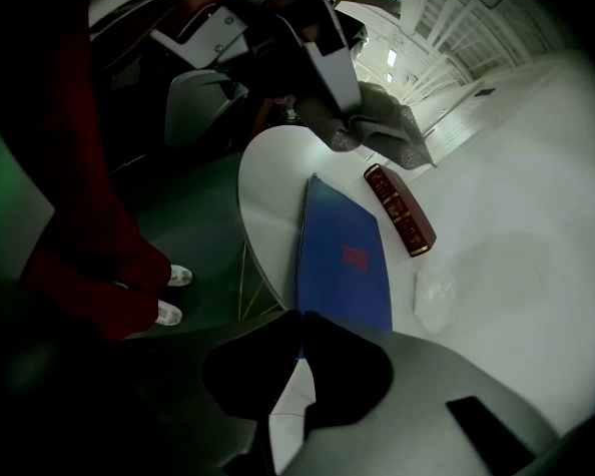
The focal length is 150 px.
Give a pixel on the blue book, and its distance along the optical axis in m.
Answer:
(346, 252), 0.165 m

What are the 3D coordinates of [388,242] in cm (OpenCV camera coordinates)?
(16.4, 0.7, 25.2)

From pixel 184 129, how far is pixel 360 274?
102.8 cm

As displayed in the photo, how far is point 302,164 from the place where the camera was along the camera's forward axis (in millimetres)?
224

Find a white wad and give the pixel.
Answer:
(432, 291)

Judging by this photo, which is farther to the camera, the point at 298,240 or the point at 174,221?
the point at 174,221

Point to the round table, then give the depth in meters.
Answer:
(265, 196), 0.161 meters

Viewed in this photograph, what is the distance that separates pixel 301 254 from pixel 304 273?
1.8 centimetres

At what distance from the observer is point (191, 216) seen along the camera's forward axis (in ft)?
2.530

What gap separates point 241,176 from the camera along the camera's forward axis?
156 mm

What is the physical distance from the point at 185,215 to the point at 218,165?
0.492 metres

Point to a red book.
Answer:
(401,208)

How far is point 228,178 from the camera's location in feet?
3.296

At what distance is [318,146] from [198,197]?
33.85 inches

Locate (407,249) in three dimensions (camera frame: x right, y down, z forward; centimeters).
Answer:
(23.2, 2.4, 28.1)

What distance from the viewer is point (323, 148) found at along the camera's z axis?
296 millimetres

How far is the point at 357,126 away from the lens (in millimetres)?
114

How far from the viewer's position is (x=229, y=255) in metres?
0.778

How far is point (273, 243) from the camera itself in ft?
0.459

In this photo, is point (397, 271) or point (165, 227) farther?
point (165, 227)

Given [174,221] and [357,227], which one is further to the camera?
[174,221]
